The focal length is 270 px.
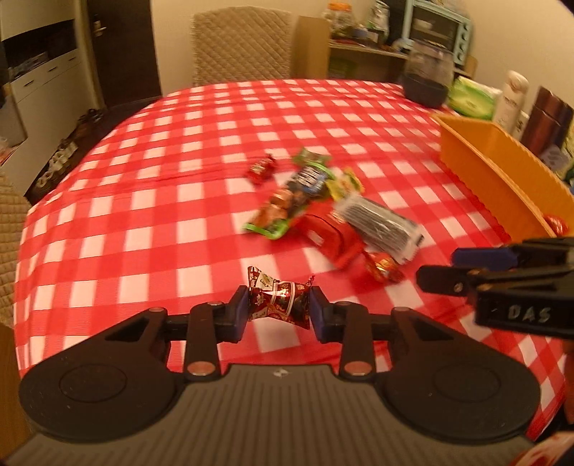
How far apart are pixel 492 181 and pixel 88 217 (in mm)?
477

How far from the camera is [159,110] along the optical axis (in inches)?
17.78

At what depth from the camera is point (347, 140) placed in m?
0.369

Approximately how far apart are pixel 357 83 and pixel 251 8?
2.195 feet

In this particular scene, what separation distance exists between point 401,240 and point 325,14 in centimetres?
124.8

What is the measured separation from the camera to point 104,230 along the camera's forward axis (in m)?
0.236

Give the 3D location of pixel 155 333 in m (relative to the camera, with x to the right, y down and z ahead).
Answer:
(-0.040, 0.035, 0.075)

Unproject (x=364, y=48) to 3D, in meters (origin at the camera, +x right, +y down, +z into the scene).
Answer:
(0.351, -0.730, 0.885)

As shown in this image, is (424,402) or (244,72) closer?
(424,402)

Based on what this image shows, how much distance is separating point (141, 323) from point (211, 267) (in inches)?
5.18

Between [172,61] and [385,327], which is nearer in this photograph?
[385,327]

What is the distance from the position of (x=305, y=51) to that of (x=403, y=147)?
101.5 cm

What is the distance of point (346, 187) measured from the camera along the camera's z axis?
0.885 feet

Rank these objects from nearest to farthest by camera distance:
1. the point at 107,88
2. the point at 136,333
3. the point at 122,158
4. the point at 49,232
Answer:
1. the point at 136,333
2. the point at 49,232
3. the point at 122,158
4. the point at 107,88

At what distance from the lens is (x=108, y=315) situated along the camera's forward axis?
6.93 inches

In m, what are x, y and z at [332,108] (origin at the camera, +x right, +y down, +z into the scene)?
(0.096, -0.216, 0.450)

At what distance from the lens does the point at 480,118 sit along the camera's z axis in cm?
51.8

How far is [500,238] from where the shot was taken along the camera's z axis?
0.244 meters

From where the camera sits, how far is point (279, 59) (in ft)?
3.301

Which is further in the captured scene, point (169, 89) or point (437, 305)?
point (169, 89)

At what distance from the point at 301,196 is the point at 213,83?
1.004m

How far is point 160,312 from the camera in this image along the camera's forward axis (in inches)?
3.60

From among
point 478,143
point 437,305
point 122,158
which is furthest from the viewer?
point 478,143
